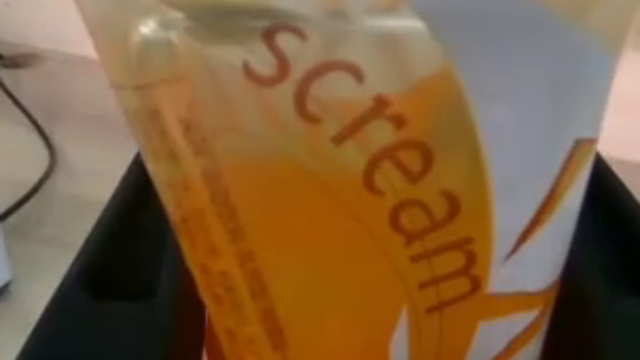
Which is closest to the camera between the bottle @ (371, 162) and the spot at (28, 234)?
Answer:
The bottle @ (371, 162).
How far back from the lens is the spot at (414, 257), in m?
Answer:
0.072 m.
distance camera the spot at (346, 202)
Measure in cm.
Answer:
6.8 cm.
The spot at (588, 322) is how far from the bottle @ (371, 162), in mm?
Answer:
33 mm.
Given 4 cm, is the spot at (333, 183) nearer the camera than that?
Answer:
No.
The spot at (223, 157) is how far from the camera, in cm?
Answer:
6.8 cm.
